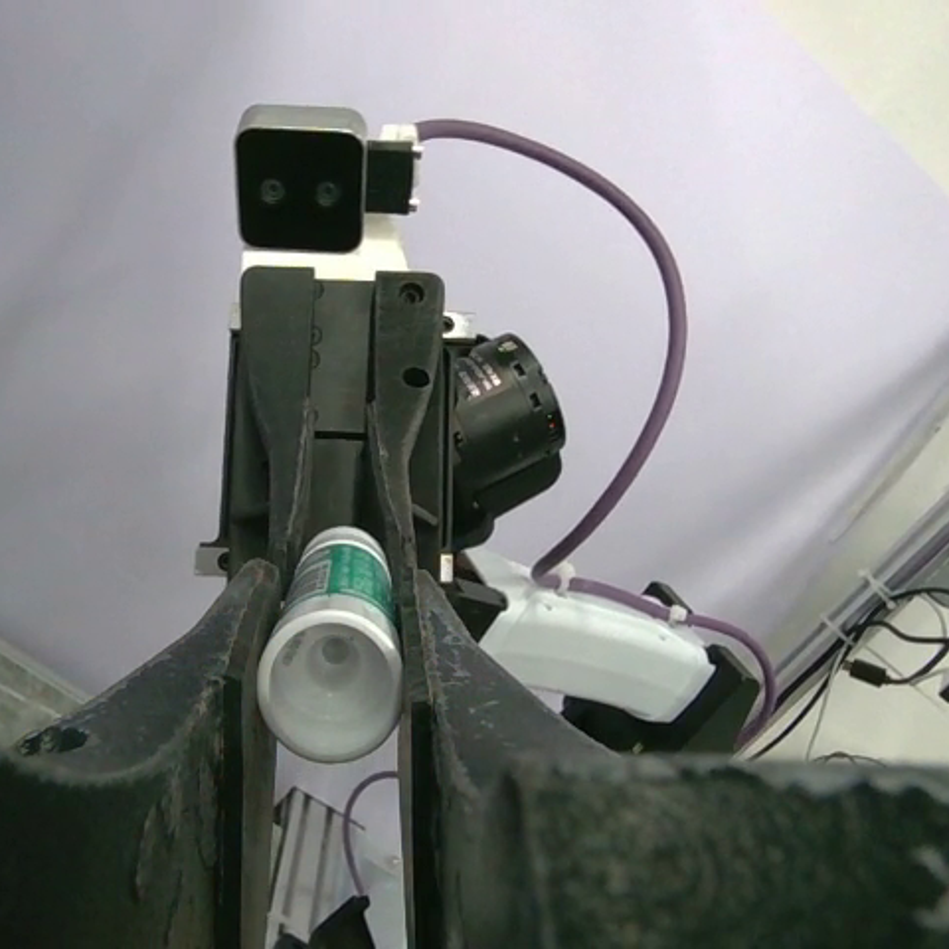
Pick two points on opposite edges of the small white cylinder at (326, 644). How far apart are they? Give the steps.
Actual size: about 1.6 cm
Opposite edges: (267, 644), (396, 644)
Size in pixels = 396 - 267 = 129 px
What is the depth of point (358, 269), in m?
0.286
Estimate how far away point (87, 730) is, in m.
0.077
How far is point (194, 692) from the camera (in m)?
0.087
